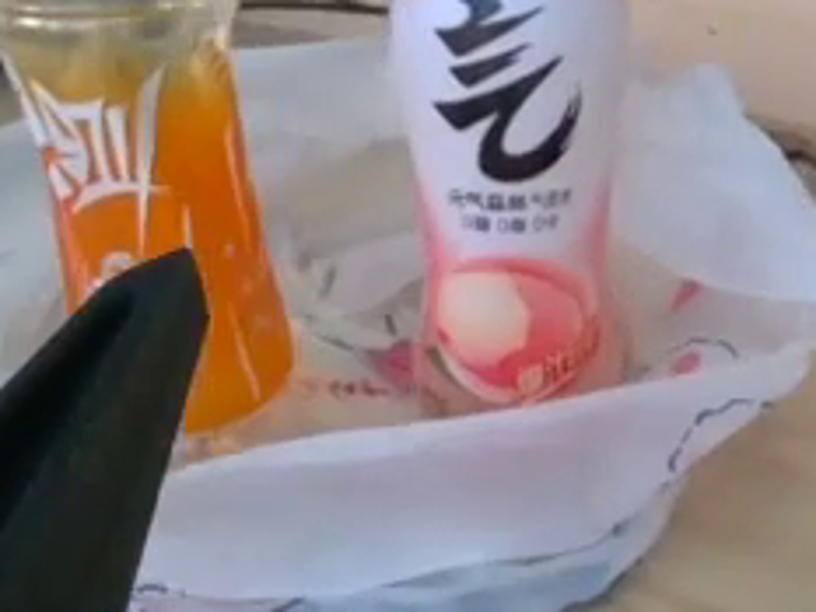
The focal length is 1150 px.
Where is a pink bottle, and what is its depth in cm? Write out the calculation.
Pixel: (513, 33)
Edges: (397, 89), (621, 89)
Size in pixels = 621 - 397 = 224 px
Physical size ~ 5.7 cm
Distance = focal length * physical size / size in pixels = 1150 * 5.7 / 224 = 29.3 cm
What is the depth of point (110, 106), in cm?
29.7
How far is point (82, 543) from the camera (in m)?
0.088
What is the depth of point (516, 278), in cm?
31.5
